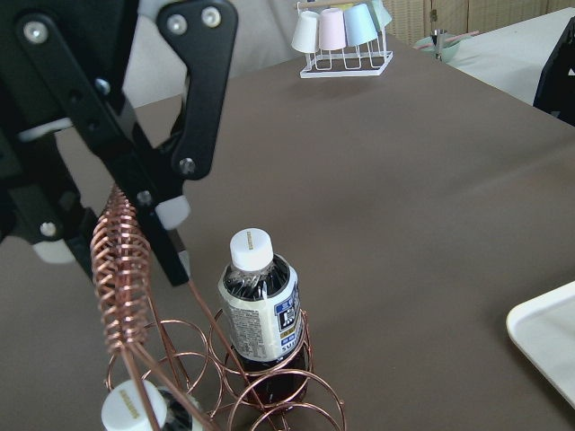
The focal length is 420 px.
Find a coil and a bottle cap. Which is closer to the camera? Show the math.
Coil: pixel (119, 246), depth ~ 18.7 cm
Bottle cap: pixel (250, 244), depth ~ 30.4 cm
Comparison: 18.7 < 30.4
Closer to the camera: coil
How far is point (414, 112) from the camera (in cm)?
86.5
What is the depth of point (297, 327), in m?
0.34
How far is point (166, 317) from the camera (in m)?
0.56
